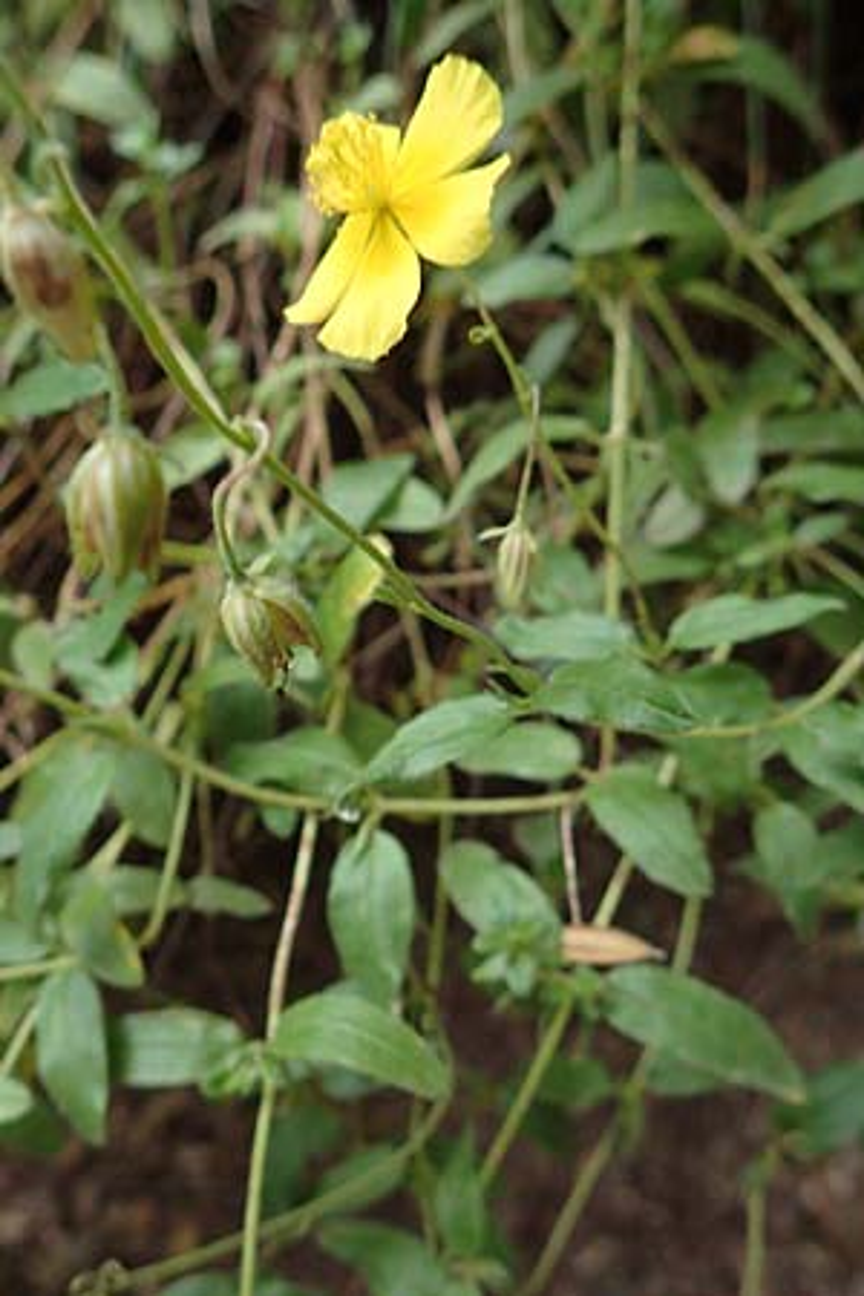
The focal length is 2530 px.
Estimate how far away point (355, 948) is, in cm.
18.8
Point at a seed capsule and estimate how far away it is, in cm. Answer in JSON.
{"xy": [116, 508], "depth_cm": 15.4}
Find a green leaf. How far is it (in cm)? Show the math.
Location: (701, 1029)
Endpoints: (609, 980), (802, 1084)
Size in the image = sqrt((802 - 609)^2 + (1084 - 980)^2) = 219 px
Real size ≈ 1.7 cm
Distance from the camera = focal length * real size / size in the image = 2530 * 1.7 / 219 = 19.6 cm
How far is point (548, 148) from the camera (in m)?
0.239
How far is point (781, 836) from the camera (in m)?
0.198
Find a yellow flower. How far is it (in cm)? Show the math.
Location: (398, 208)
Endpoints: (329, 349), (473, 64)
Size in the image = sqrt((473 - 329)^2 + (349 - 64)^2) = 319 px
Real size ≈ 2.1 cm
Distance from the camera = focal length * real size / size in the image = 2530 * 2.1 / 319 = 16.7 cm
